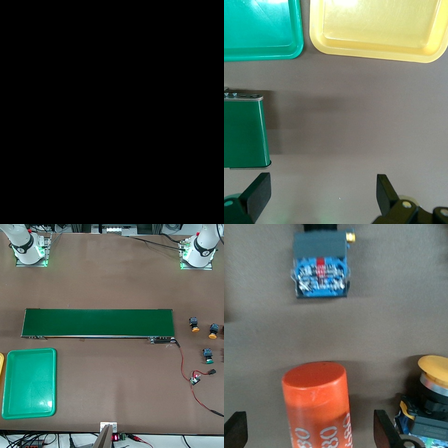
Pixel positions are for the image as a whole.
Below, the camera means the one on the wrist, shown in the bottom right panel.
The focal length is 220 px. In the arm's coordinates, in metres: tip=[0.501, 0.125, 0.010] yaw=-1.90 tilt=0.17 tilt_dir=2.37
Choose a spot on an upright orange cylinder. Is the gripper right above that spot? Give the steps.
Upright orange cylinder: pixel (317, 409)
Where the gripper would land: (311, 415)
Error right in the picture ≈ 0.007 m
Error up in the picture ≈ 0.018 m
Picture right, in the arm's axes = (cos(yaw), sin(yaw)) = (cos(-1.90), sin(-1.90)) = (-0.323, -0.946)
Picture up, in the arm's axes = (-sin(yaw), cos(yaw)) = (0.946, -0.323)
Move = error right · picture right + error up · picture up = 0.007 · (-0.323, -0.946) + 0.018 · (0.946, -0.323) = (0.015, -0.012) m
Target = tip + move = (0.501, 0.125) + (0.015, -0.012) = (0.516, 0.113) m
Length of the move = √(0.015² + (-0.012)²) = 0.019 m
Lined up (within 0.02 m)? 0.019 < 0.02, so yes
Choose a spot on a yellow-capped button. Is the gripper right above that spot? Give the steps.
Yellow-capped button: pixel (440, 399)
Where the gripper would land: (311, 415)
Error right in the picture ≈ 0.091 m
Error up in the picture ≈ 0.019 m
Picture right, in the arm's axes = (cos(yaw), sin(yaw)) = (cos(-1.90), sin(-1.90)) = (-0.323, -0.946)
Picture up, in the arm's axes = (-sin(yaw), cos(yaw)) = (0.946, -0.323)
Move = error right · picture right + error up · picture up = 0.091 · (-0.323, -0.946) + 0.019 · (0.946, -0.323) = (-0.011, -0.092) m
Target = tip + move = (0.501, 0.125) + (-0.011, -0.092) = (0.490, 0.033) m
Length of the move = √((-0.011)² + (-0.092)²) = 0.093 m
Lined up (within 0.02 m)? 0.093 ≥ 0.02, so no
